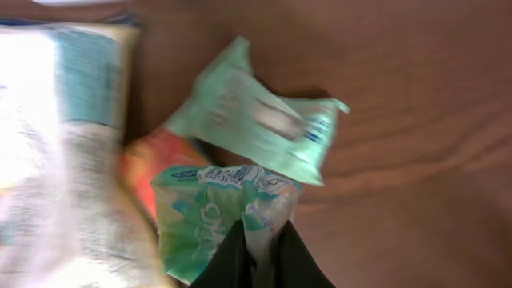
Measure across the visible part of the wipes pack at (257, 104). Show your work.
Physical size ≈ 10.4 cm
Opposite edges: (196, 81), (334, 133)
Apparent size = √((334 − 196)² + (133 − 81)²) = 147 px
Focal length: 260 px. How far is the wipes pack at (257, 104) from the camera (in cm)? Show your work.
Depth = focal length × physical size ÷ apparent size = 260 × 10.4 ÷ 147 = 18.4 cm
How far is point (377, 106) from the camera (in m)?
0.241
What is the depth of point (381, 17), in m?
0.261
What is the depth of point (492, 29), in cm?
28.6
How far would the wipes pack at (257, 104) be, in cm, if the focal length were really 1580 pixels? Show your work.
Depth = focal length × physical size ÷ apparent size = 1580 × 10.4 ÷ 147 = 111.8 cm
